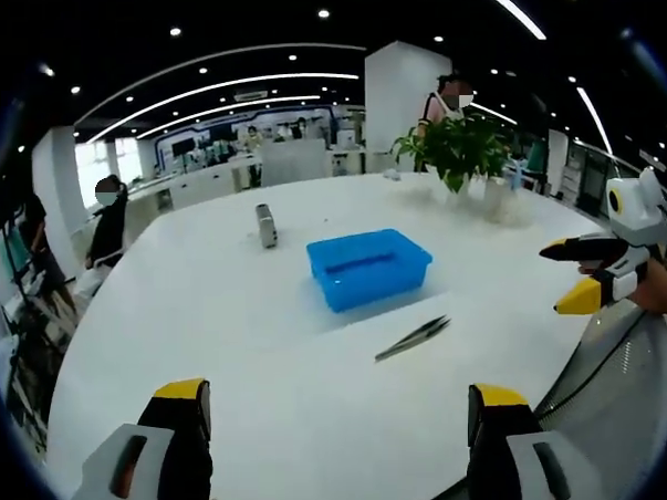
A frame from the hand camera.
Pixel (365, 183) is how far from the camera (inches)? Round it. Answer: 39 inches.
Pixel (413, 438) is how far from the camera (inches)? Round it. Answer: 6 inches.
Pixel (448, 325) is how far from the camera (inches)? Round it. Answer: 11 inches.
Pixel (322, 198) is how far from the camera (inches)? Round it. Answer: 32 inches.
